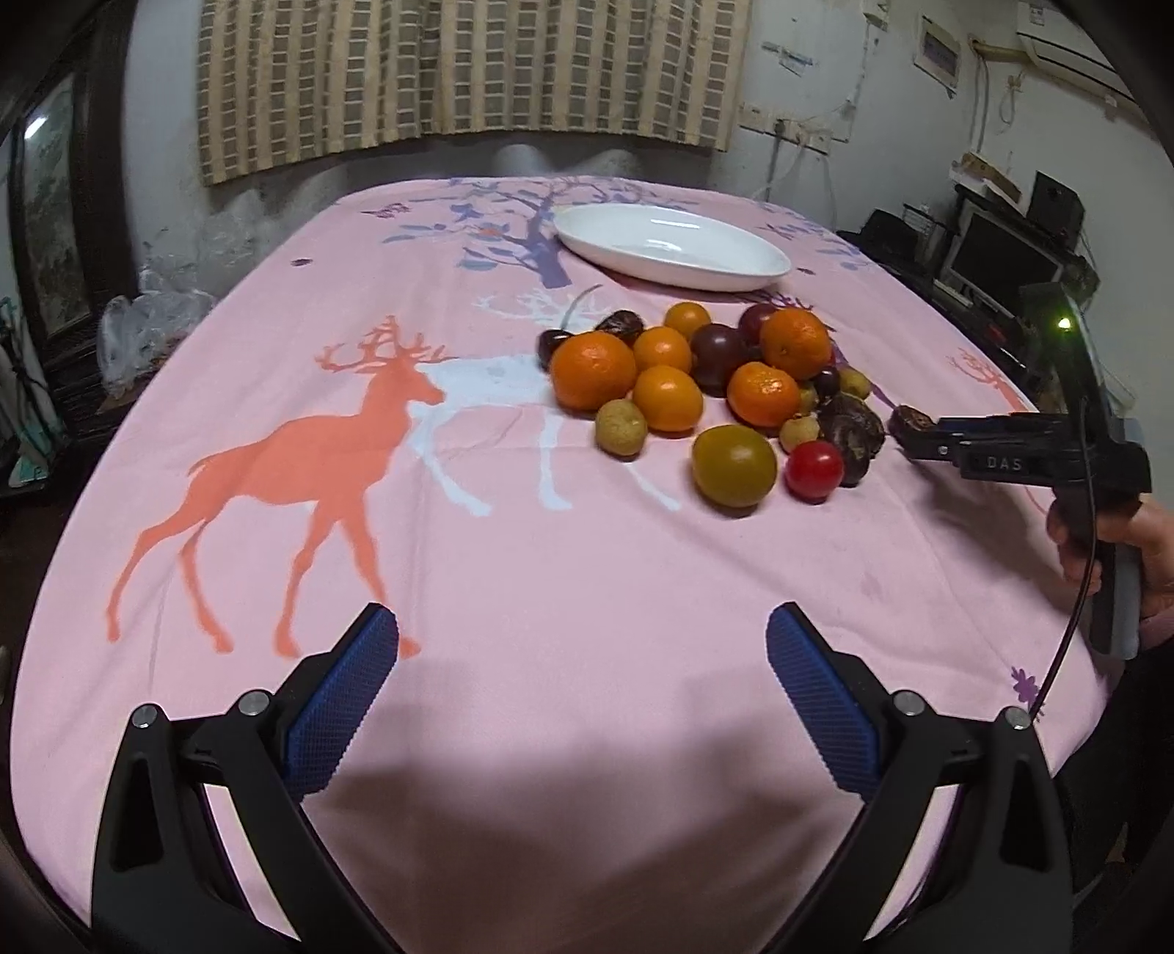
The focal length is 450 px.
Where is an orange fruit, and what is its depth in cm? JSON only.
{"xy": [593, 365], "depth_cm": 21.8}
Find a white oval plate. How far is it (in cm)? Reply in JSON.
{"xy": [650, 243], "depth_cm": 46.4}
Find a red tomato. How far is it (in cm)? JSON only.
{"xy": [813, 472], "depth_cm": 19.7}
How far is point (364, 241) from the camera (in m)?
0.422
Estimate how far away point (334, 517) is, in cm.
18.0
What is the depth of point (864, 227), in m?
1.060
